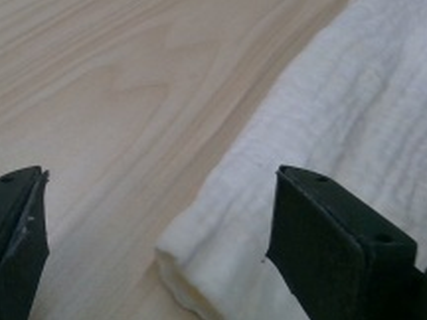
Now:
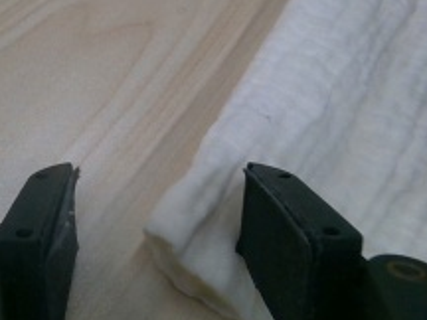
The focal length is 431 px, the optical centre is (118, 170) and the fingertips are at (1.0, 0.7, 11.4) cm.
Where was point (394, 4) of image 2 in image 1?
[368, 82]
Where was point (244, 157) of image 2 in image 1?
[239, 193]
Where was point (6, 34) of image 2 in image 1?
[47, 88]
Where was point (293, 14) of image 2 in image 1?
[284, 85]
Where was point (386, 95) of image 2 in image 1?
[360, 156]
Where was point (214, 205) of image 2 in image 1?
[214, 229]
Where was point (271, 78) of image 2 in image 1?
[264, 134]
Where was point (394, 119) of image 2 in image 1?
[366, 176]
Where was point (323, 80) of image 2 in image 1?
[306, 139]
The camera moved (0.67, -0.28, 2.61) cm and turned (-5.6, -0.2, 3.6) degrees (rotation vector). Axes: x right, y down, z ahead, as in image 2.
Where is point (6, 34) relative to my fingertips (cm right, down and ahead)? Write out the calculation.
In image 1: (47, 88)
Lens distortion: small
Corrected for the turn = (47, 88) rotated by (5.6, 0.2, -3.6) degrees = (40, 48)
Parallax in x = 40 − 6 = 34 px
Pixels from centre = 40 − 118 = -78 px
Depth = (focal length × move right − pixels from centre × move ahead) / parallax = (431 × 0.67 − (-78) × 2.61) / 34 = (288.77 − (-203.58)) / 34 = 492.35 / 34 = 14.5 cm
Right of the camera = (x − centre x) × depth / focal length = (6 − 118) × 14.5 / 431 = -3.8 cm
Down from the camera = (y − centre y) × depth / focal length = (34 − 170) × 14.5 / 431 = -4.6 cm
Offset = (right, down, depth) − fingertips = (-3.8, -4.6, 14.5) − (1.0, 0.7, 11.4) = (-4.8, -5.3, 3.1) cm
Between the fingers? no
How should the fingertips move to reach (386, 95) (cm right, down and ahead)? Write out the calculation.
In image 1: (360, 156)
Lens distortion: small
Corrected for the turn = (360, 156) rotated by (5.6, 0.2, -3.6) degrees = (362, 98)
Parallax in x = 362 − 386 = -24 px
Pixels from centre = 362 − 118 = 244 px
Depth = (focal length × move right − pixels from centre × move ahead) / parallax = (431 × 0.67 − 244 × 2.61) / (-24) = (288.77 − 636.84) / (-24) = -348.07 / (-24) = 14.5 cm
Right of the camera = (x − centre x) × depth / focal length = (386 − 118) × 14.5 / 431 = 9.0 cm
Down from the camera = (y − centre y) × depth / focal length = (95 − 170) × 14.5 / 431 = -2.5 cm
Offset = (right, down, depth) − fingertips = (9.0, -2.5, 14.5) − (1.0, 0.7, 11.4) = (8.0, -3.2, 3.1) cm
Between the fingers? no
